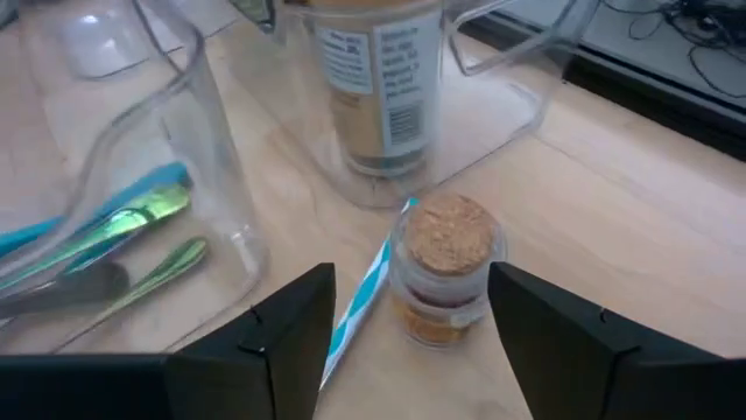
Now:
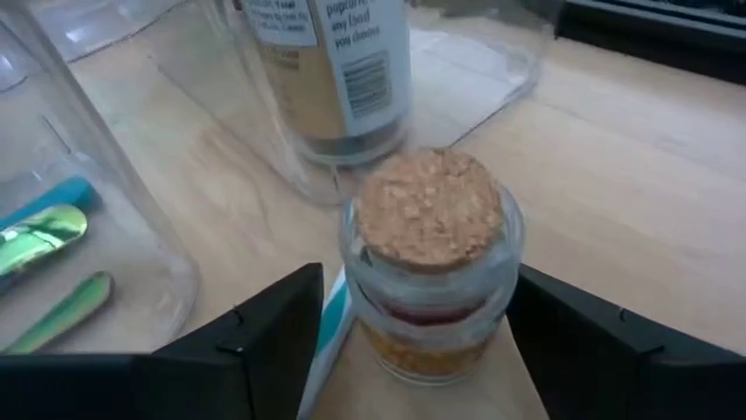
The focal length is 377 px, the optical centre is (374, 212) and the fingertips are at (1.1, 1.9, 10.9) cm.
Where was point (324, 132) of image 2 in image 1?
[369, 152]
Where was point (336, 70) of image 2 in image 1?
[384, 112]
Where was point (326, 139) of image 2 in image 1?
[370, 157]
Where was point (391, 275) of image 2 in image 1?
[415, 269]
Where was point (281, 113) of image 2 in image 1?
[335, 133]
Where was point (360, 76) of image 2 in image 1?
[401, 116]
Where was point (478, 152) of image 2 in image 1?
[484, 176]
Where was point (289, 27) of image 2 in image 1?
[355, 82]
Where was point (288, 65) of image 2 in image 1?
[350, 105]
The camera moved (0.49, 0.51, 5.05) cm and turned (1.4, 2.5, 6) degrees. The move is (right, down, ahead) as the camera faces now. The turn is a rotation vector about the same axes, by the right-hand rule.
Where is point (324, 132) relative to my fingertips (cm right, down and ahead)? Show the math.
In image 1: (369, 152)
Lens distortion: small
Without the rotation = (369, 152) rotated by (-1.4, -2.5, -6) degrees = (347, 163)
Shift in y = 163 - 132 = 31 px
Pixels from centre = 163 - 212 = -49 px
Depth = (focal length * move down - pixels from centre * move ahead) / shift = (377 * 0.51 - (-49) * 5.05) / 31 = (192.27 - (-247.45)) / 31 = 439.72 / 31 = 14.2 cm
Right of the camera = (x - centre x) * depth / focal length = (324 - 374) * 14.2 / 377 = -1.9 cm
Down from the camera = (y - centre y) * depth / focal length = (132 - 212) * 14.2 / 377 = -3.0 cm
From the fingertips = (right, down, depth) - fingertips = (-1.9, -3.0, 14.2) - (1.1, 1.9, 10.9) = (-3.0, -4.9, 3.3) cm
Between the fingers? no
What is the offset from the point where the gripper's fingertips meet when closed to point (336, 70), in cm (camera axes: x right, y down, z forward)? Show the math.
In image 1: (384, 112)
Lens distortion: small
Without the rotation = (384, 112) rotated by (-1.4, -2.5, -6) degrees = (358, 122)
Shift in y = 122 - 70 = 52 px
Pixels from centre = 122 - 212 = -90 px
Depth = (focal length * move down - pixels from centre * move ahead) / shift = (377 * 0.51 - (-90) * 5.05) / 52 = (192.27 - (-454.5)) / 52 = 646.77 / 52 = 12.4 cm
Right of the camera = (x - centre x) * depth / focal length = (336 - 374) * 12.4 / 377 = -1.2 cm
Down from the camera = (y - centre y) * depth / focal length = (70 - 212) * 12.4 / 377 = -4.7 cm
From the fingertips = (right, down, depth) - fingertips = (-1.2, -4.7, 12.4) - (1.1, 1.9, 10.9) = (-2.3, -6.6, 1.5) cm
Between the fingers? no
